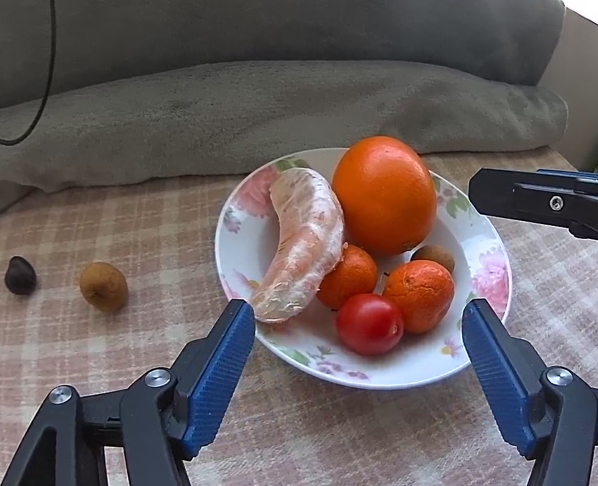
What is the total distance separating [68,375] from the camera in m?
0.164

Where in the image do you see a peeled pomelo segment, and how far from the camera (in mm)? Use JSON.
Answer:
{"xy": [301, 245], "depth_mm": 167}

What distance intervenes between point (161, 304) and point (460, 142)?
0.304 metres

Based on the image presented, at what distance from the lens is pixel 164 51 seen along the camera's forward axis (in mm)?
238

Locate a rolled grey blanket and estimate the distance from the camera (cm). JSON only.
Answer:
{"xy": [224, 112], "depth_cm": 25.1}

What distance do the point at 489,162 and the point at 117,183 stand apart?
35.5 centimetres

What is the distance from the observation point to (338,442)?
0.160 meters

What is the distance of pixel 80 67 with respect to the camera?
222 millimetres

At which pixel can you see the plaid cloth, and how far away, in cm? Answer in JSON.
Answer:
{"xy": [343, 467], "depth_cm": 15.0}

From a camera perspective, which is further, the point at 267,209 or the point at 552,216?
the point at 267,209

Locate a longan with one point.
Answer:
(431,255)

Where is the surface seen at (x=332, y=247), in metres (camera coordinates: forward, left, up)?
(0.178, -0.017, -0.002)

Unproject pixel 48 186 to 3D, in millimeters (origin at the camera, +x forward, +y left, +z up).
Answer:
(236, 201, 38)

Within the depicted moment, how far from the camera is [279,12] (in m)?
0.242

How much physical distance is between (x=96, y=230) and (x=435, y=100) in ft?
1.010

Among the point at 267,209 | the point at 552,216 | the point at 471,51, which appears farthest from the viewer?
the point at 471,51

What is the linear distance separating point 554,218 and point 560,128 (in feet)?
1.183

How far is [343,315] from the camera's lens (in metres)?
0.172

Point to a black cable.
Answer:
[50,12]

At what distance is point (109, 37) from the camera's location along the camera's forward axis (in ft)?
0.702

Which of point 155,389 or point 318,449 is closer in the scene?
point 155,389

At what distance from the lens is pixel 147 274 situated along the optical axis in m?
0.216

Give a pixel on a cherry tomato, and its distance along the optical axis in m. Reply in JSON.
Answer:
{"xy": [369, 323], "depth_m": 0.163}
